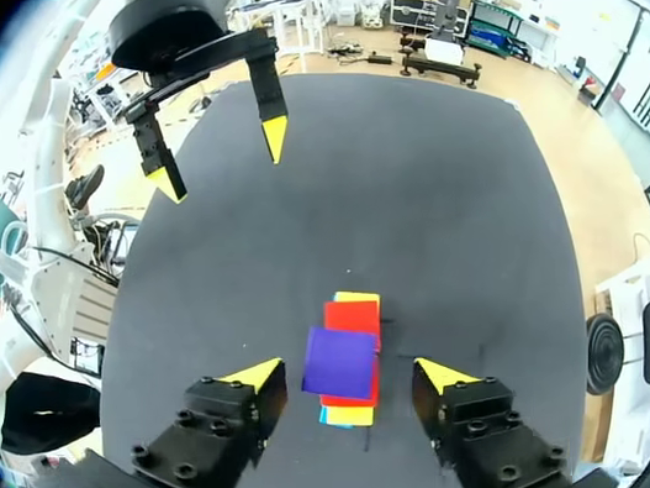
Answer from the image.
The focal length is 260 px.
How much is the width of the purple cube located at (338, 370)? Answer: It measures about 3.0 centimetres.
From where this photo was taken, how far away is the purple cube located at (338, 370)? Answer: 11.3 centimetres from the camera.
